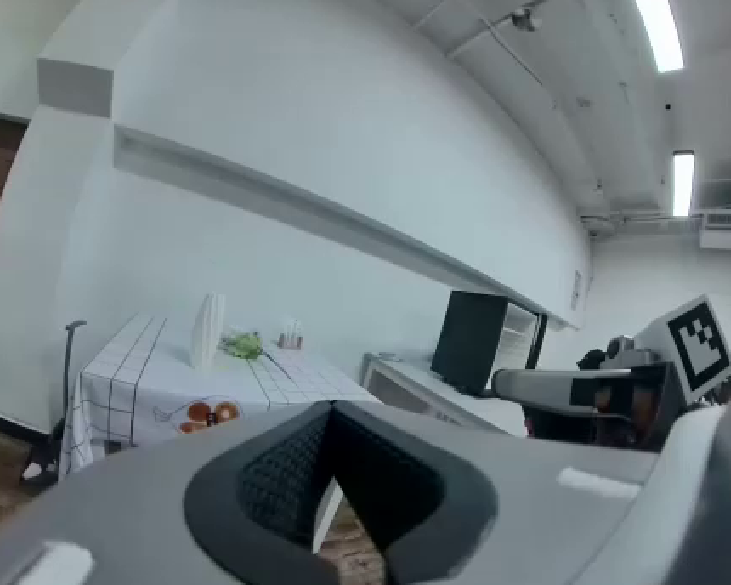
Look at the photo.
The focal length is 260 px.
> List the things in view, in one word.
Gripper, table, tablecloth, vase, greenery, desk, marker, lights
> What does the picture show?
A wide-angle view past a gripper shows a white-walled room with a table covered in a checked cloth, a white vase, some greenery and a dark cabinet-like object on a white desk.
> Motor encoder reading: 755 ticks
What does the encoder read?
The motor encoder reads 755 ticks.
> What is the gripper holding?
Nothing
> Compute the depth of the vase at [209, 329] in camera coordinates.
0.584 m
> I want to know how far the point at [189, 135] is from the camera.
0.804 m
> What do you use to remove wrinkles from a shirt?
A clothes iron
